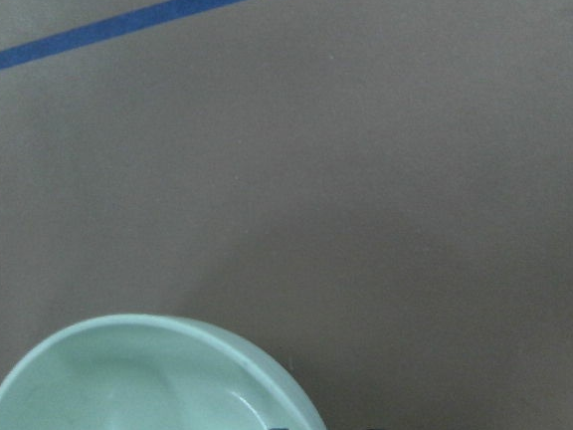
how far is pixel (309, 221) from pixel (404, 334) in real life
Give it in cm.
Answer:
5.8 centimeters.
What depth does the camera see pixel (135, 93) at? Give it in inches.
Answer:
8.5 inches.
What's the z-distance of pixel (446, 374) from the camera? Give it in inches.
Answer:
6.9 inches.
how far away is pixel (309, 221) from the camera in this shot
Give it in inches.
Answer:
7.5 inches.
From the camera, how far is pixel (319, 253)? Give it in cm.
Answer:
19.0 centimeters.
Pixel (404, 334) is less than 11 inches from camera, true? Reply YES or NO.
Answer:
YES.
